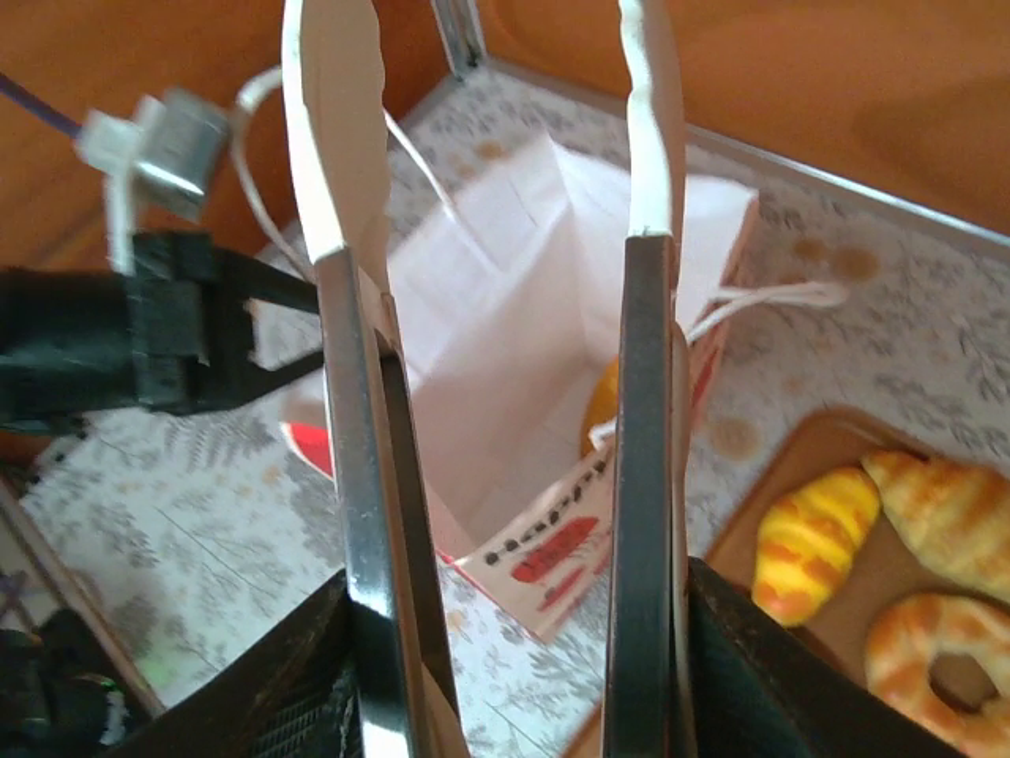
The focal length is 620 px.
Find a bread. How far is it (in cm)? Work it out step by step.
Location: (949, 509)
Edges: (929, 569), (947, 460)
Size in pixels = √((947 - 929)² + (569 - 460)²) = 110 px
Real size ≈ 7.4 cm
Depth = focal length · real size / size in pixels = 620 · 7.4 / 110 = 41.7 cm
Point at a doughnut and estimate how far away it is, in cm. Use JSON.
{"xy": [923, 627], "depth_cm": 37.5}
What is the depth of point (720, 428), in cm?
49.2
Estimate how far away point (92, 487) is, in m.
0.583
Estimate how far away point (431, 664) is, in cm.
8.5
